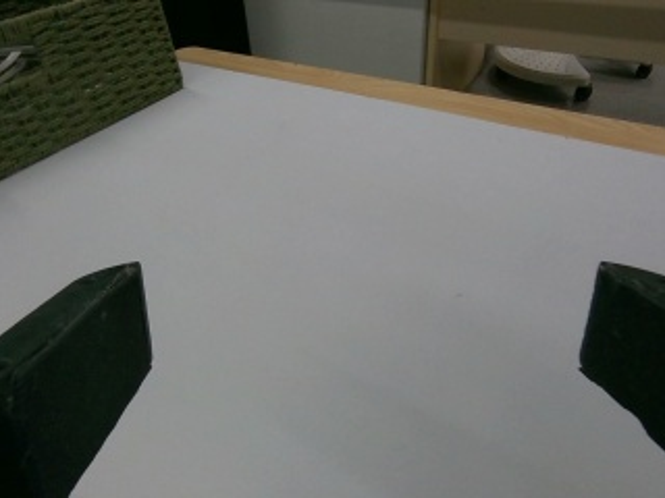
**Question:** which is nearer, the basket at (40,92) or the surface at (370,330)
**Answer:** The surface at (370,330).

**Question:** which is nearer, the surface at (429,231) or the surface at (379,111)
**Answer:** The surface at (429,231).

**Question:** which is nearer, the surface at (663,171) or the surface at (291,418)
**Answer:** The surface at (291,418).

**Question:** which is nearer, the surface at (90,88) or the surface at (501,57)
**Answer:** The surface at (90,88).

**Question:** what's the real distance the surface at (379,111) to the basket at (40,92)
A rough figure will do.
**Answer:** Around 0.33 meters.

